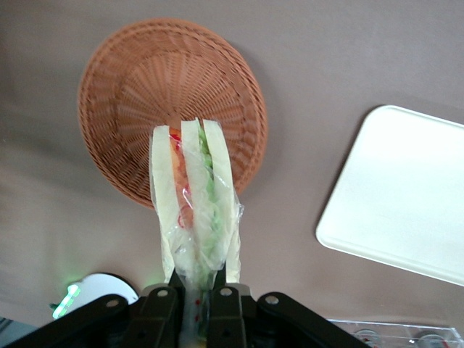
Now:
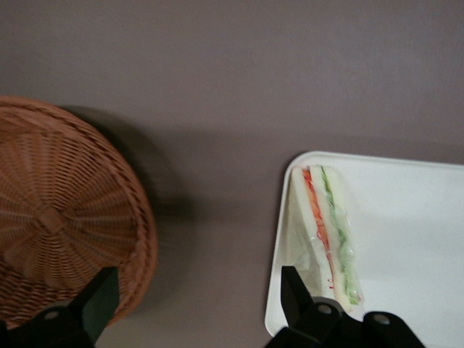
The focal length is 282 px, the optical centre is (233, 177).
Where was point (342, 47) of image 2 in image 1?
[438, 26]
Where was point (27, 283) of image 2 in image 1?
[140, 171]
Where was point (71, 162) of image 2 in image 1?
[204, 81]
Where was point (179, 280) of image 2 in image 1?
[259, 189]
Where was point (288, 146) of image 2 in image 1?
[372, 97]
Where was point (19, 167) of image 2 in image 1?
[160, 78]
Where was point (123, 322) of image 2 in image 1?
hidden
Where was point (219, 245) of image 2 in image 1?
[298, 166]
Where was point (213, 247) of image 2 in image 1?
[293, 167]
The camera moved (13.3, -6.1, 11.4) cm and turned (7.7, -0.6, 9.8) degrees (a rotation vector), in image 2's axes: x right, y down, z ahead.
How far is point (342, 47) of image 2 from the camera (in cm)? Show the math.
Same point in image 1: (438, 26)
Lens distortion: small
With the camera's turn undone = (438, 26) rotated by (-7.7, 0.6, -9.8) degrees = (405, 41)
Disparity in x = 405 - 342 = 63 px
Pixels from centre = 405 - 233 = 172 px
Depth = (focal length · move right - pixels from centre · move ahead) / disparity = (282 · 13.3 - 172 · 11.4) / 63 = (3750.6 - 1960.8) / 63 = 1789.8 / 63 = 28.4 cm
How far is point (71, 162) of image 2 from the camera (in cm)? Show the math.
Same point in image 1: (204, 81)
Lens distortion: small
With the camera's turn undone = (204, 81) rotated by (-7.7, 0.6, -9.8) degrees = (196, 127)
Disparity in x = 196 - 71 = 125 px
Pixels from centre = 196 - 233 = -37 px
Depth = (focal length · move right - pixels from centre · move ahead) / disparity = (282 · 13.3 - (-37) · 11.4) / 125 = (3750.6 - (-421.8)) / 125 = 4172.4 / 125 = 33.4 cm
